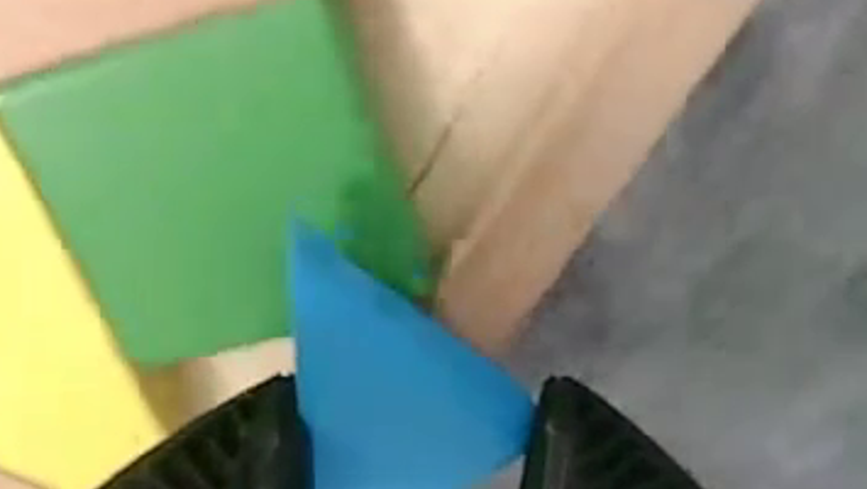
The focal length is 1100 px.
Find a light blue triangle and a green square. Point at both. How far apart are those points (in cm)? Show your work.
Light blue triangle: at (379, 365), depth ≈ 11.3 cm
Green square: at (203, 169), depth ≈ 11.2 cm
Gap in the image plane ≈ 2.7 cm
Depth gap = 11.3 - 11.2 = 0.1 cm
Distance = √(gap in the image plane² + depth gap²) = √(2.7² + 0.1²) = 2.7 cm
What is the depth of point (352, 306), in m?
0.11
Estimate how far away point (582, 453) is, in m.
0.11
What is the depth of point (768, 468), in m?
0.14
